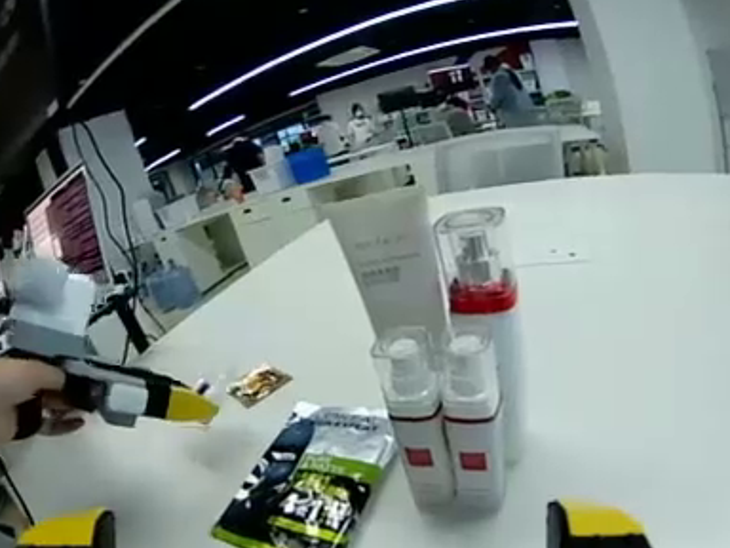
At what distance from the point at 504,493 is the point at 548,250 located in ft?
1.438

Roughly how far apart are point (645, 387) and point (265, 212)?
291.8cm

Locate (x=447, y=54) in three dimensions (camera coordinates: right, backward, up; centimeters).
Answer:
(119.6, -492.3, 310.7)

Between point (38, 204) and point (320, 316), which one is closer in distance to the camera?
point (320, 316)

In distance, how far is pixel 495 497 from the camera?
200 mm

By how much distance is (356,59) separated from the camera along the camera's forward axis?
516.8 centimetres

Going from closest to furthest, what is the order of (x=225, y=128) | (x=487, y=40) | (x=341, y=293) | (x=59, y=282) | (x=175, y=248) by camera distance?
(x=59, y=282), (x=341, y=293), (x=175, y=248), (x=487, y=40), (x=225, y=128)

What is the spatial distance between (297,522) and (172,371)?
391 millimetres

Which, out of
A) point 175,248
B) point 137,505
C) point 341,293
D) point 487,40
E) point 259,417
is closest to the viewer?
point 137,505

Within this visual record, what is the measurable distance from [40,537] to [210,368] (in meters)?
0.481

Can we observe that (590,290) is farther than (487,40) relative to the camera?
No

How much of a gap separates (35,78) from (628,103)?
2.717m

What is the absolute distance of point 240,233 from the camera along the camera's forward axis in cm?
314.1

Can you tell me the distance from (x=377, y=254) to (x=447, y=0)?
491.8 centimetres

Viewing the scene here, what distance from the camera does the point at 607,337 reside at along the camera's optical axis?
1.090 ft

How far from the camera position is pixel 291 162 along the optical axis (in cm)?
296.8

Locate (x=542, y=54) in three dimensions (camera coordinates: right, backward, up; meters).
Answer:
(2.465, -4.514, 3.095)

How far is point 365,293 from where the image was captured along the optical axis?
0.794 feet

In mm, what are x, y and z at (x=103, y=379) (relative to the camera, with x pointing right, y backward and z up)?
(-187, -234, -70)

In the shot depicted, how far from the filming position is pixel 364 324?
50.4 cm

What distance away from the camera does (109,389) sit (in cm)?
23.4

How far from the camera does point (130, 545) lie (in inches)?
9.12

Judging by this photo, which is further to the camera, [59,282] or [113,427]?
[113,427]
